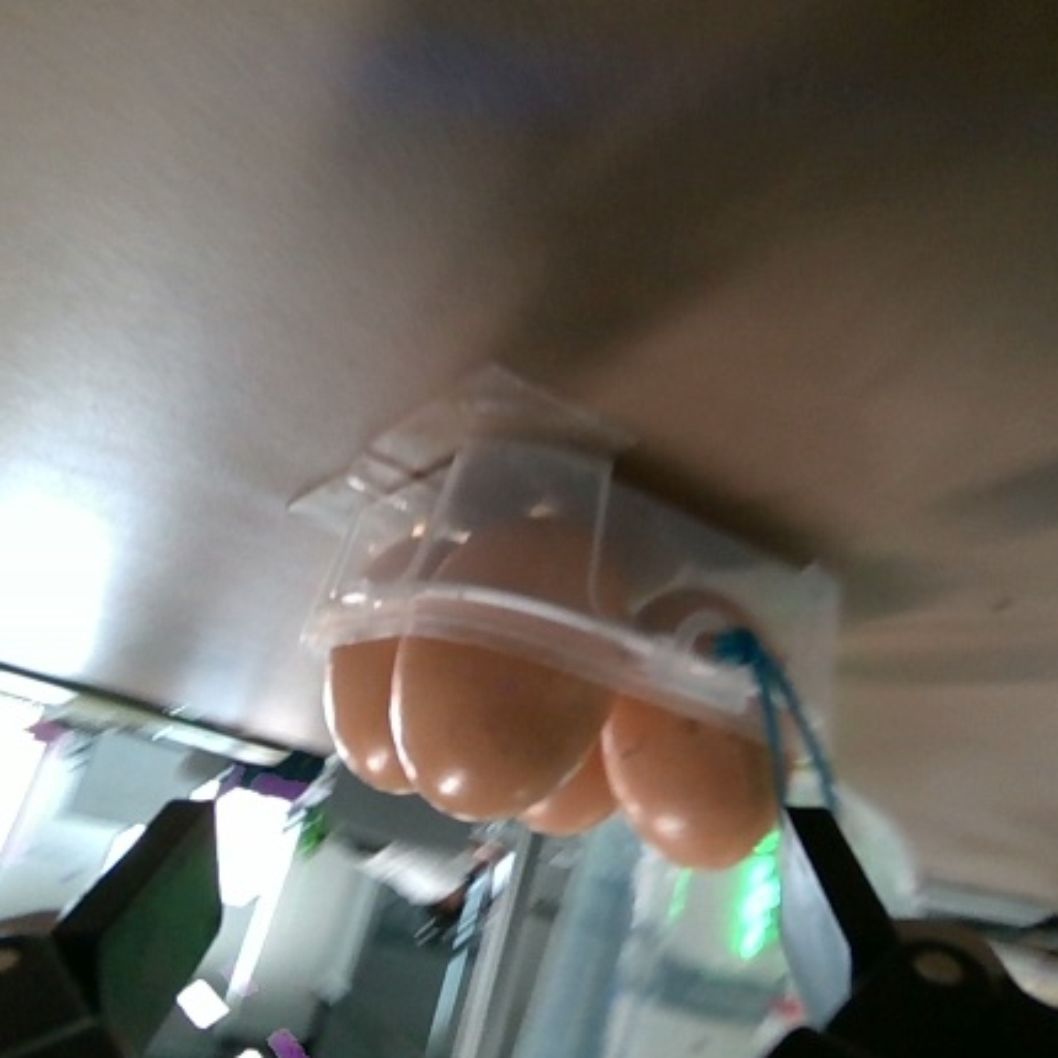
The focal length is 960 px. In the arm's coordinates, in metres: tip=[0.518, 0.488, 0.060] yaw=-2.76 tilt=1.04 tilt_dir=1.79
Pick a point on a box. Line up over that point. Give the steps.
Box: at (517, 599)
Where the gripper would land: (522, 775)
Gap right in the image ≈ -0.008 m
Gap up in the image ≈ 0.015 m
Image right, in the arm's axes = (cos(yaw), sin(yaw)) = (cos(-2.76), sin(-2.76)) = (-0.928, -0.372)
Image up, in the arm's axes = (-sin(yaw), cos(yaw)) = (0.372, -0.928)
Move = gap right * image right + gap up * image up = -0.008 * (-0.928, -0.372) + 0.015 * (0.372, -0.928) = (0.013, -0.011) m
New position = tip + move = (0.518, 0.488) + (0.013, -0.011) = (0.531, 0.477) m
Distance to move = sqrt(0.013^2 + (-0.011)^2) = 0.017 m
Lined up before the move (within 0.02 m)? 0.017 < 0.02, so yes
